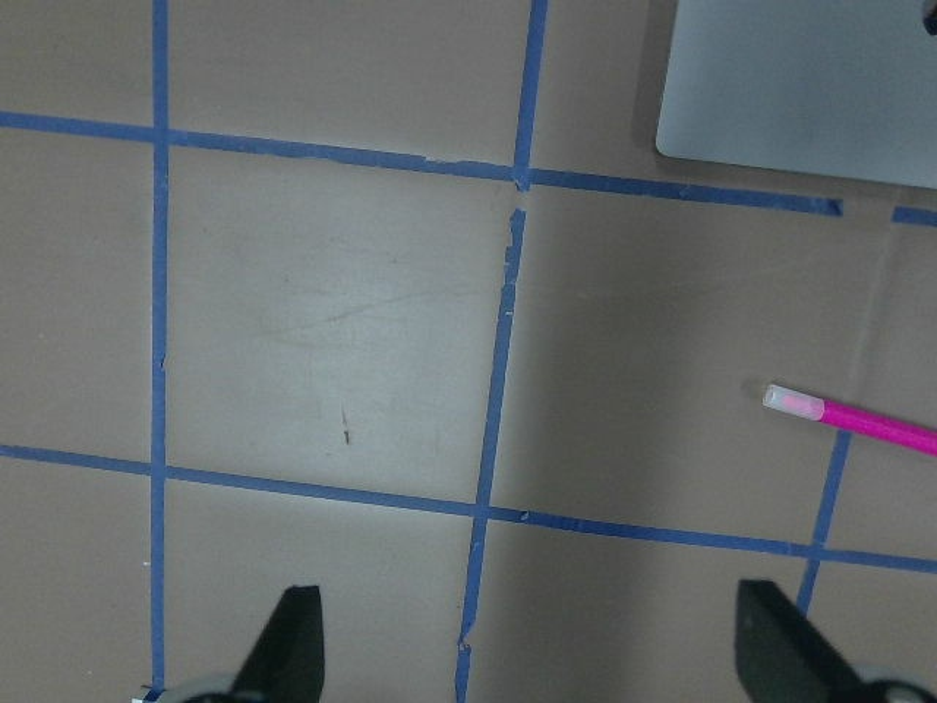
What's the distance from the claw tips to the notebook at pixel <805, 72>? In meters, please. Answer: 0.383
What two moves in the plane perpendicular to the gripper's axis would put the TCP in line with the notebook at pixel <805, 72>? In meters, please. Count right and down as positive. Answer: [0.188, -0.200]
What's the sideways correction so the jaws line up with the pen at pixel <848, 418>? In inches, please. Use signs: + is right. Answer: 9.3
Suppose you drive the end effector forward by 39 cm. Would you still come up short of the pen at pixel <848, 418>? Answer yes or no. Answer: No.
